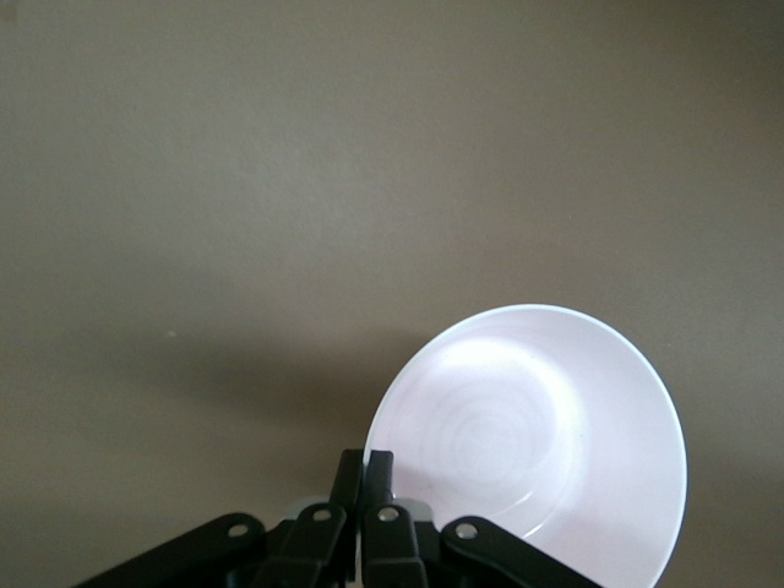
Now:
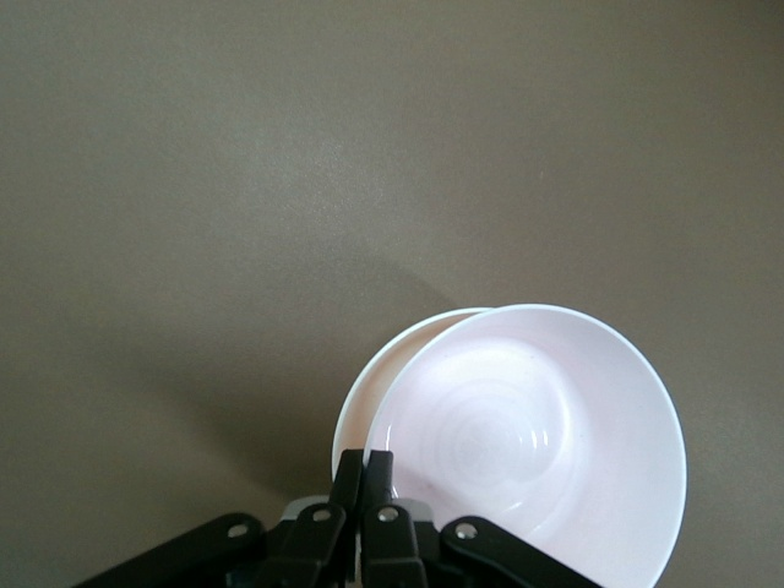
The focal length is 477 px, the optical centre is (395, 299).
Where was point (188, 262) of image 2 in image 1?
[360, 341]
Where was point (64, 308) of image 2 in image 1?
[291, 393]
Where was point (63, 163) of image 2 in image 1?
[264, 300]
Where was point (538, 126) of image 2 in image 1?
[561, 183]
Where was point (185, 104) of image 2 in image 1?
[331, 237]
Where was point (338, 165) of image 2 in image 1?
[439, 249]
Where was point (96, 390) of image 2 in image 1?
[325, 438]
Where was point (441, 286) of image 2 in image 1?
hidden
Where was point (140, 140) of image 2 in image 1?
[308, 270]
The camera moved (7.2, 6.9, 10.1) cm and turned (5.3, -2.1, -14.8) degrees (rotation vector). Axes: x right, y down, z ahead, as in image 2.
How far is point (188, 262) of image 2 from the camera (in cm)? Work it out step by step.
Same point in image 1: (360, 341)
Lens distortion: small
With the camera's turn undone = (360, 341) rotated by (-5.3, 2.1, 14.8) degrees = (362, 377)
Shift in x = 362 - 188 = 174 px
Pixels from centre = 362 - 395 = -33 px
Depth = (focal length * move right - pixels from centre * move ahead) / shift = (477 * 7.2 - (-33) * 10.1) / 174 = (3434.4 - (-333.3)) / 174 = 3767.7 / 174 = 21.7 cm
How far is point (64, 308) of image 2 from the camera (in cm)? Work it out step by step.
Same point in image 1: (291, 393)
Lens distortion: small
With the camera's turn undone = (291, 393) rotated by (-5.3, 2.1, 14.8) degrees = (281, 410)
Shift in x = 281 - 64 = 217 px
Pixels from centre = 281 - 395 = -114 px
Depth = (focal length * move right - pixels from centre * move ahead) / shift = (477 * 7.2 - (-114) * 10.1) / 217 = (3434.4 - (-1151.4)) / 217 = 4585.8 / 217 = 21.1 cm
